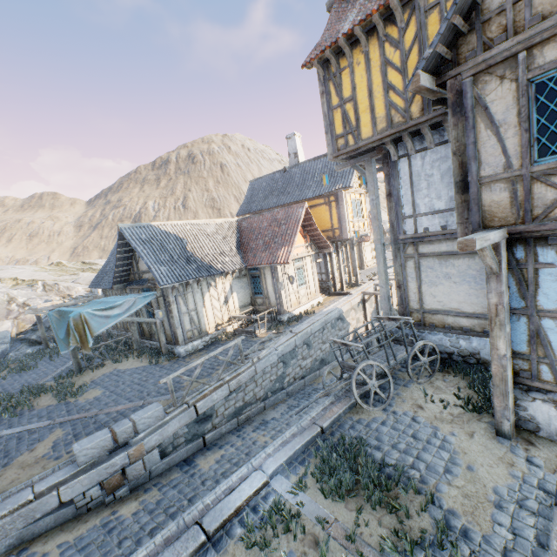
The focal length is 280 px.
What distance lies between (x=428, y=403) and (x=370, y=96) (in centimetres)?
852

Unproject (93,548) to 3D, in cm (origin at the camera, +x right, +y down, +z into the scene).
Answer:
(-366, 535, 552)

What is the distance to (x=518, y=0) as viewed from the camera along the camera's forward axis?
14.3 feet

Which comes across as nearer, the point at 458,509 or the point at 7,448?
the point at 458,509

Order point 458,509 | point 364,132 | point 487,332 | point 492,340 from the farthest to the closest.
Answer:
point 364,132 > point 487,332 > point 492,340 > point 458,509

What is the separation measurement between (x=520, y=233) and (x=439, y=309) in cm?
398

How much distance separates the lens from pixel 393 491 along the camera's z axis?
4809 mm

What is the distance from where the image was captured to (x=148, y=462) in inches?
288

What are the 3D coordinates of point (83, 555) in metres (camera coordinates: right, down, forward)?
(-3.78, 5.36, 5.38)

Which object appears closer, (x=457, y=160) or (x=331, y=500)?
(x=331, y=500)

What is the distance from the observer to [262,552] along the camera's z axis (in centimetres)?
395

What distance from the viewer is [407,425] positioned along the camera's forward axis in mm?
6297

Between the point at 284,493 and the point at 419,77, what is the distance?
315 inches

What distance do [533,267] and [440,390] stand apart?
392 cm

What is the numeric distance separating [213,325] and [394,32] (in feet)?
43.5

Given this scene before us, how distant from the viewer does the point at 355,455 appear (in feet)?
18.1

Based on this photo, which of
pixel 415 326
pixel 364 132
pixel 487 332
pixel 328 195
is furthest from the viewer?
pixel 328 195

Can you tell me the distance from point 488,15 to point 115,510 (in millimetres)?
12311

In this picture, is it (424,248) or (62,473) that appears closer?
(62,473)

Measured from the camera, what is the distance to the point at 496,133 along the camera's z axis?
4887 millimetres

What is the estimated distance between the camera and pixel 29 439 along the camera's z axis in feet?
26.8

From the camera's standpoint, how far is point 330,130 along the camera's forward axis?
9.22 metres

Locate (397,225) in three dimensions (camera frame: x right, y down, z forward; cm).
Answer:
(378, -168, 887)
